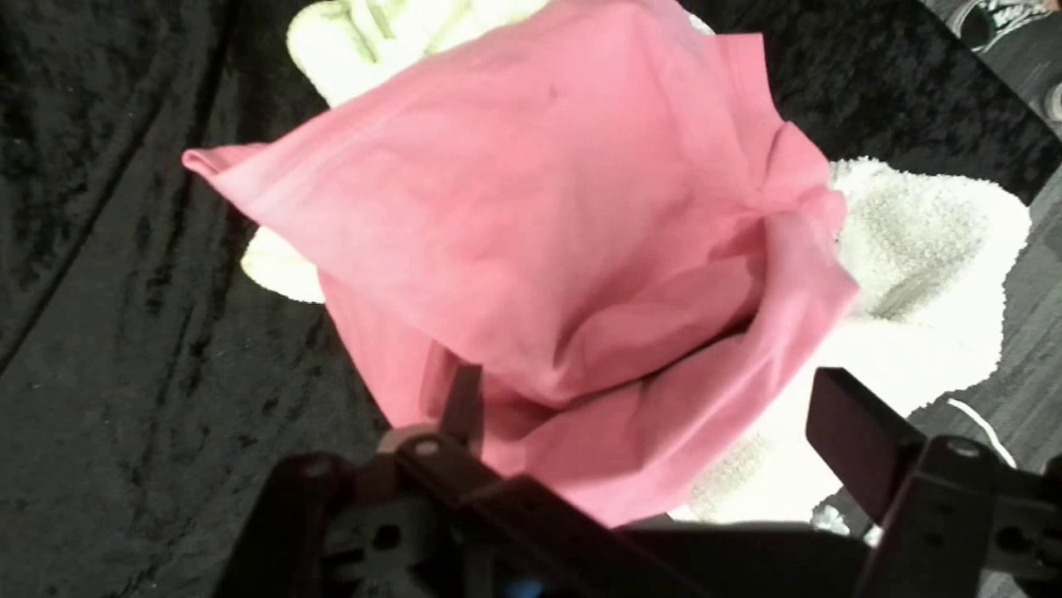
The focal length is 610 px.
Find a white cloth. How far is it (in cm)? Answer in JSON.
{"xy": [930, 249], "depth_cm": 26.2}
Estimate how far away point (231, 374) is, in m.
0.294
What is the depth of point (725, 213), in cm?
22.4
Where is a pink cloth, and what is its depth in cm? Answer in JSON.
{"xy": [538, 192], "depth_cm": 19.9}
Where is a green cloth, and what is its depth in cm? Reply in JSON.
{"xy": [348, 58], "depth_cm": 22.1}
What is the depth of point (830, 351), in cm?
24.7
